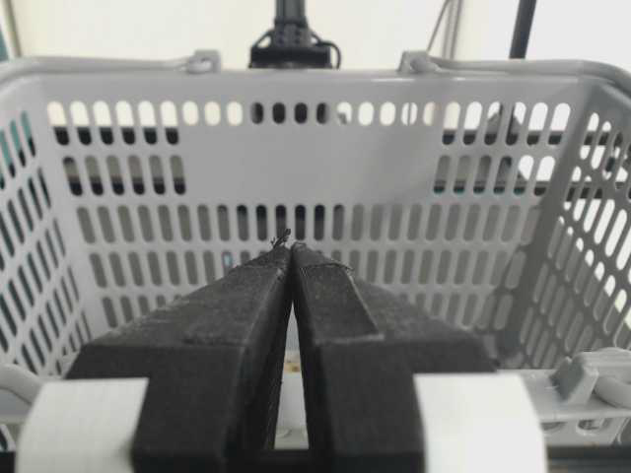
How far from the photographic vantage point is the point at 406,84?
1.312ft

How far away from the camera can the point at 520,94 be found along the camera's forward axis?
411 mm

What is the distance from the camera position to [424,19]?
108.4 centimetres

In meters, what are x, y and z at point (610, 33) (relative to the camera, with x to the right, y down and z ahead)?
(0.566, -0.369, 1.150)

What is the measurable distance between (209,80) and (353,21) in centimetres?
75.2

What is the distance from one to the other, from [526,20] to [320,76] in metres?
0.84

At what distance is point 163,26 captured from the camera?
106.9 cm

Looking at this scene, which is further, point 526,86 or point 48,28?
point 48,28

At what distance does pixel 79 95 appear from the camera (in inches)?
15.59

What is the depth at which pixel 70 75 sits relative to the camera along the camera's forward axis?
0.39m

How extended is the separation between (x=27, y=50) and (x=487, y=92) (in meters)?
0.94

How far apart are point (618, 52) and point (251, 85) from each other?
1.02 metres

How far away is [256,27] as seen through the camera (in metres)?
1.07

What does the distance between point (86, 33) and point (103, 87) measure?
77.1cm

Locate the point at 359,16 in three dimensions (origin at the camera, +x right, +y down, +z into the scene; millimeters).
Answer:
(95, -371, 1073)

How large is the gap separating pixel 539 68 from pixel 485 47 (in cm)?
78.4

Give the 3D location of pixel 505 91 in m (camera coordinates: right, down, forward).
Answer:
(0.131, -0.092, 0.408)

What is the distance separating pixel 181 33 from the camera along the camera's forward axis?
107.5 cm

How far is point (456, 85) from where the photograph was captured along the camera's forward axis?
1.317 ft
